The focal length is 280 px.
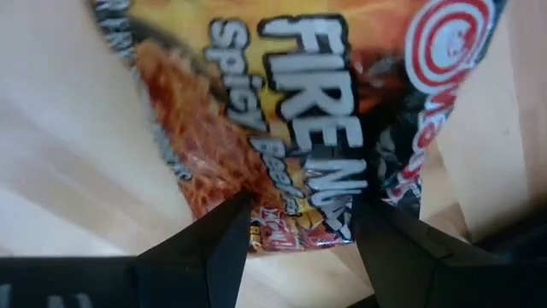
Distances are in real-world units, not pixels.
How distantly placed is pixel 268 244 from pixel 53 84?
10.6 cm

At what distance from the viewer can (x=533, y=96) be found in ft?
0.492

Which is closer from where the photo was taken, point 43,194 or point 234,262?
point 234,262

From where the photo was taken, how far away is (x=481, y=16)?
62 mm

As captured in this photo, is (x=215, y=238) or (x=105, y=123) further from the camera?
(x=105, y=123)

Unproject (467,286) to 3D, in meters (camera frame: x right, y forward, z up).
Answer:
(0.034, 0.048, -0.023)

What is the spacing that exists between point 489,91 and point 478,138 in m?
0.031

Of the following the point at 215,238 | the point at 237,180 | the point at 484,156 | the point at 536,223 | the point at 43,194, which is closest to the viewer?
the point at 215,238

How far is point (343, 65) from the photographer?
0.068m

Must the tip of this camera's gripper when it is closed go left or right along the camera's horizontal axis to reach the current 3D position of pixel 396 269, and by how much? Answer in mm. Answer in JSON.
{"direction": "right", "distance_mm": 21}

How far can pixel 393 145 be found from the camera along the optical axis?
8.1 cm

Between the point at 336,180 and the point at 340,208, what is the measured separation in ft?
0.050

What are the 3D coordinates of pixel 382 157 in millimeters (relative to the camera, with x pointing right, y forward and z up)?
(33, 84, -1)

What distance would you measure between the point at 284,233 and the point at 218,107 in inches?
2.34

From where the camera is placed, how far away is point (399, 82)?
69 mm

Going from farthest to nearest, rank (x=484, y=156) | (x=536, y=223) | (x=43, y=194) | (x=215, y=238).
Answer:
(x=536, y=223), (x=484, y=156), (x=43, y=194), (x=215, y=238)

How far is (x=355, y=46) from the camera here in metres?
0.065

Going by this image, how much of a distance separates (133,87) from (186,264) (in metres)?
0.084

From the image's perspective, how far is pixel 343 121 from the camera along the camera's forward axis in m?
0.077

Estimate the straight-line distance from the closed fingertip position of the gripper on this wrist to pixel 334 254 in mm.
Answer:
108

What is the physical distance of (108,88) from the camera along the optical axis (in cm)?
10.9

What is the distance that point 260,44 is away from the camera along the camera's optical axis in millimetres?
67

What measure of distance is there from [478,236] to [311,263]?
0.461ft

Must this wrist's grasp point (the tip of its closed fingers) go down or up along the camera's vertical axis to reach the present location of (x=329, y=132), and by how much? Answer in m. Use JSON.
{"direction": "up", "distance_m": 0.025}

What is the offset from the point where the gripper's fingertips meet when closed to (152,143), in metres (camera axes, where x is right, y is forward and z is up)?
(-0.067, 0.016, 0.024)

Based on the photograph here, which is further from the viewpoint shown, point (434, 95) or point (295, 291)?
point (295, 291)

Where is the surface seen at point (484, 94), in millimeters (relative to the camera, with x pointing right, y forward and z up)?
(110, 143, 32)
